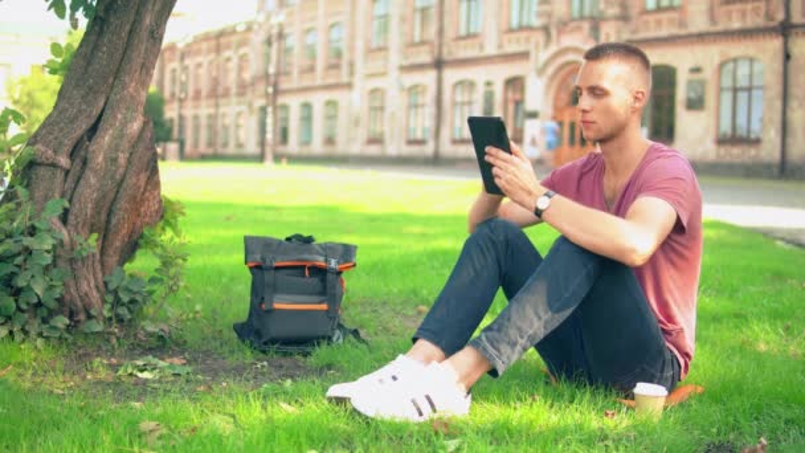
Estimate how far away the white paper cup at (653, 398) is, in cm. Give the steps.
Endpoints: (653, 383), (653, 417)
Physical size ≈ 12.1 cm
Size in the image = 417 - 383 = 34 px
Focal length ≈ 990 px
Depth = focal length · physical size / size in the image = 990 · 12.1 / 34 = 352.3 cm
